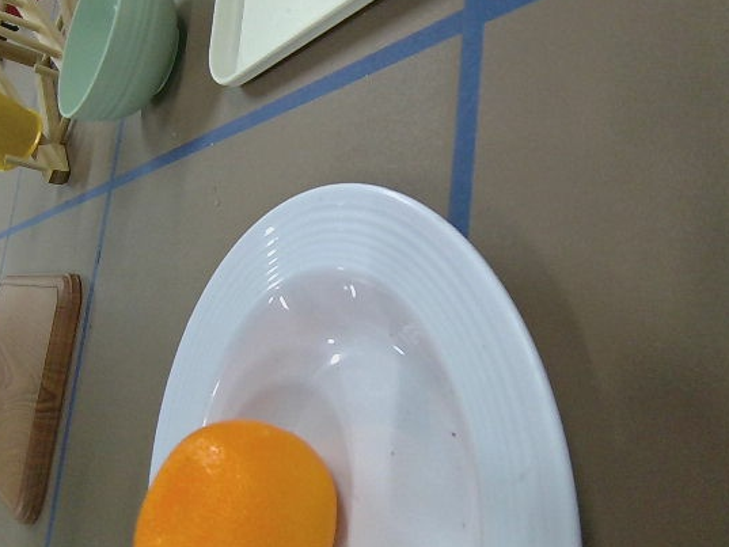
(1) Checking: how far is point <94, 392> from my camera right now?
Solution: Maybe 47.8 centimeters.
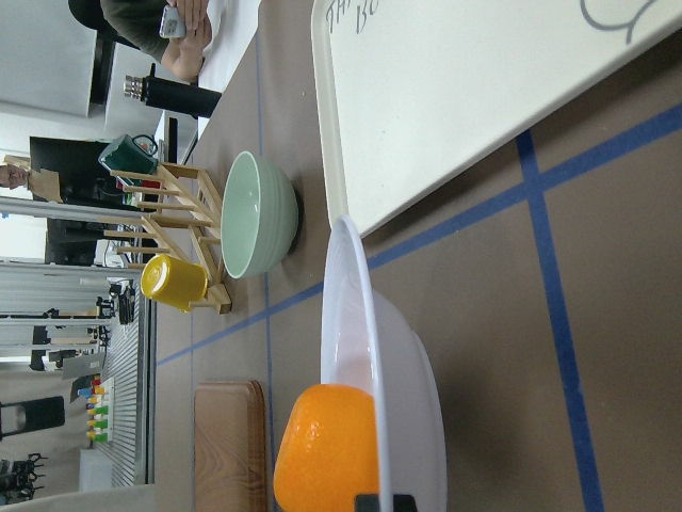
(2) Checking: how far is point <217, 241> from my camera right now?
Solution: Maybe 67.6 centimeters.
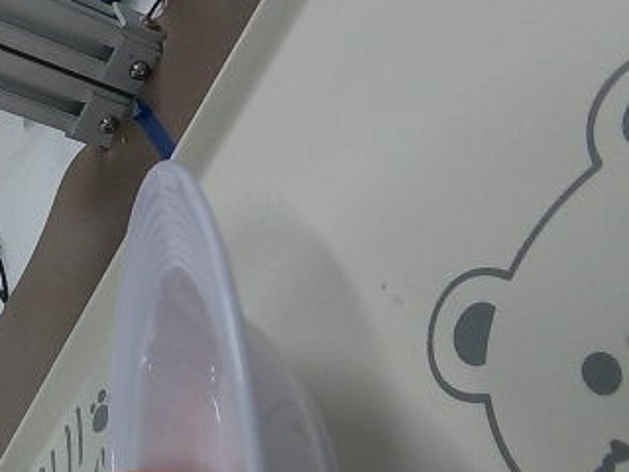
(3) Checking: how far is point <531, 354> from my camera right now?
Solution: Maybe 23.2 centimeters.
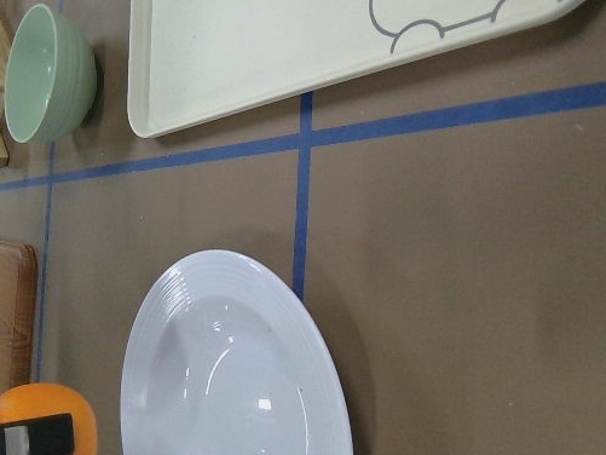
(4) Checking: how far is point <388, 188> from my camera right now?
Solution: Maybe 30.3 centimeters.
